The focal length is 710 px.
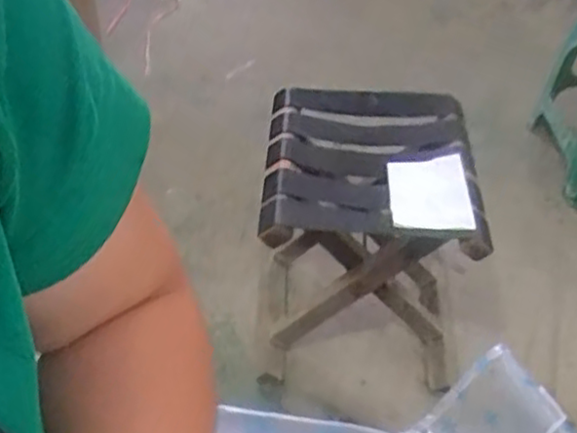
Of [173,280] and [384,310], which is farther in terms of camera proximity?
[384,310]

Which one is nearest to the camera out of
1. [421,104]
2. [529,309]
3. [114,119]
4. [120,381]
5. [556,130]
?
[114,119]

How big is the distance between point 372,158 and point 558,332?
0.408 meters

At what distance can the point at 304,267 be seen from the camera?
1172 millimetres

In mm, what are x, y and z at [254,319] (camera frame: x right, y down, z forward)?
(-50, 154, 1066)

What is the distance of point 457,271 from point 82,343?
888 mm

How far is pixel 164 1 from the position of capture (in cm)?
214.3

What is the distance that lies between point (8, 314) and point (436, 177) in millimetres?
718

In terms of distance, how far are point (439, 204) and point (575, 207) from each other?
517 mm

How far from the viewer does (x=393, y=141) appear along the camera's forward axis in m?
0.963

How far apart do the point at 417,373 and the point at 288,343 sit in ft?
0.628

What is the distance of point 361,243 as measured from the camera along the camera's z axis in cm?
95.8

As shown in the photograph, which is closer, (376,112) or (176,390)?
(176,390)

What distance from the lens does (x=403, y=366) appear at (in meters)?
1.033

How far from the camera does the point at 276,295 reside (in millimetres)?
1100

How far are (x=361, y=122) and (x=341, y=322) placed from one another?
0.292 meters

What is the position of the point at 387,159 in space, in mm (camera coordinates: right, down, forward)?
(128, -74, 920)

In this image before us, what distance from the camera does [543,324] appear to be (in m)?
1.081

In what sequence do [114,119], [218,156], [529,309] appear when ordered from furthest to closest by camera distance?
[218,156] > [529,309] > [114,119]

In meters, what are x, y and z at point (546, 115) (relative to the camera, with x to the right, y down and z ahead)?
(0.492, -0.193, 1.364)

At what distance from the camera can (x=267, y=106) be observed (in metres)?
1.669

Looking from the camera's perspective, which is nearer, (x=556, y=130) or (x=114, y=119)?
(x=114, y=119)

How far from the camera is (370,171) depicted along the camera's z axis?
0.921 m
